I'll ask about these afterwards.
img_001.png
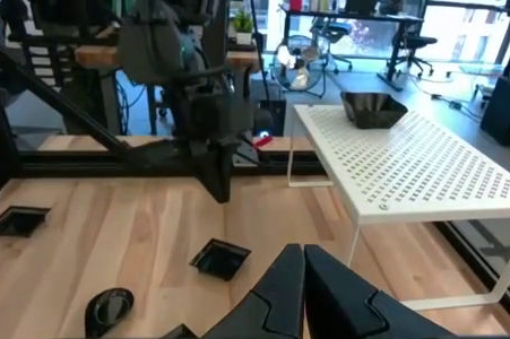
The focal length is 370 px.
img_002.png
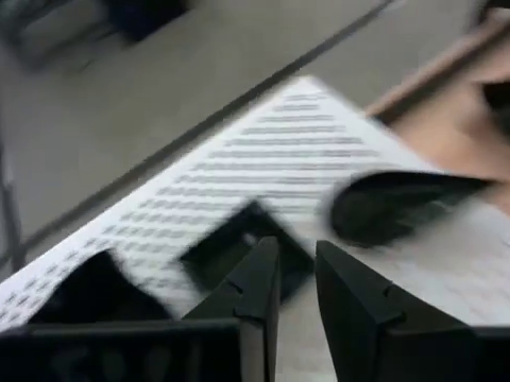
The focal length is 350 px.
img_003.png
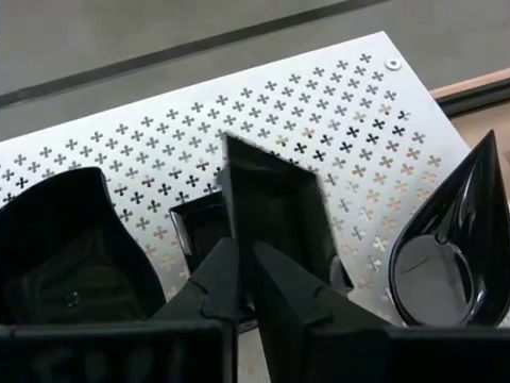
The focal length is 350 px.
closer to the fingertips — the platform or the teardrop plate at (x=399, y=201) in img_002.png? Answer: the teardrop plate
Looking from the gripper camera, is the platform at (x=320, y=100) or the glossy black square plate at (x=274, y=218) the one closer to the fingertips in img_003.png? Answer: the glossy black square plate
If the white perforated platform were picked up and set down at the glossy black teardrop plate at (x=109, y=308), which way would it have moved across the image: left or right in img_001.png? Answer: left
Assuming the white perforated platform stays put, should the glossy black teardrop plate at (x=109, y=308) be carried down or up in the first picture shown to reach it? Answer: up
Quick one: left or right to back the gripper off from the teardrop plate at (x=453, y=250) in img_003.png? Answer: left
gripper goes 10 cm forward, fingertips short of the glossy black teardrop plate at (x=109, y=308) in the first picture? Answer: yes
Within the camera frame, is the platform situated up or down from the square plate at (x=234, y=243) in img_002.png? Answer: up
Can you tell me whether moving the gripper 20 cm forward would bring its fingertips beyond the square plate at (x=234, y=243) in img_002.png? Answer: yes
